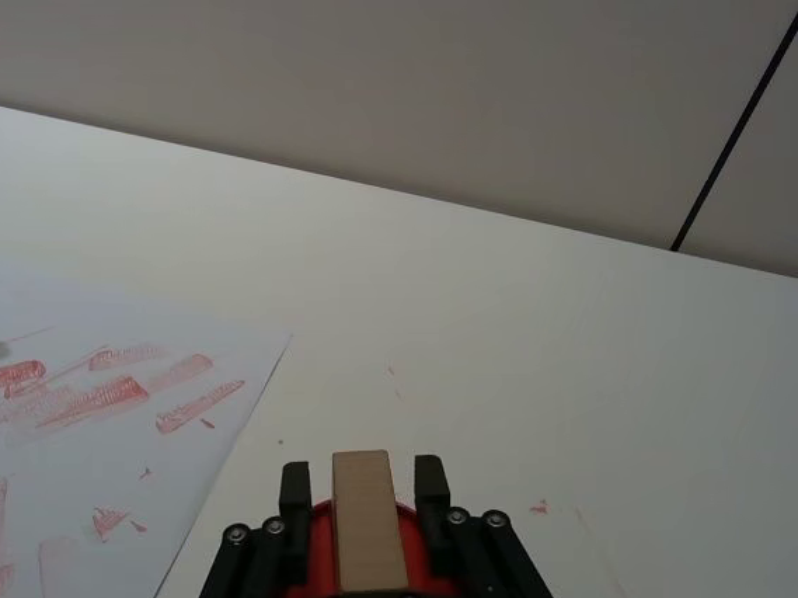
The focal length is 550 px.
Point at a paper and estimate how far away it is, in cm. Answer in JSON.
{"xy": [42, 465], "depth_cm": 22.2}
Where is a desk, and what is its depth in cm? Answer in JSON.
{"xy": [532, 353], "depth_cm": 29.1}
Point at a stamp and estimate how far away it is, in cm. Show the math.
Position in the image: (366, 534)
Opposite edges: (333, 524), (397, 517)
Size in pixels = √((397 - 333)² + (524 - 517)²) = 64 px
True size ≈ 1.7 cm
Depth = focal length × true size / size in pixels = 550 × 1.7 / 64 = 14.6 cm
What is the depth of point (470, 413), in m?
0.261
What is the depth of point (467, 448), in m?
0.247
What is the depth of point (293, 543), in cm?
13.9
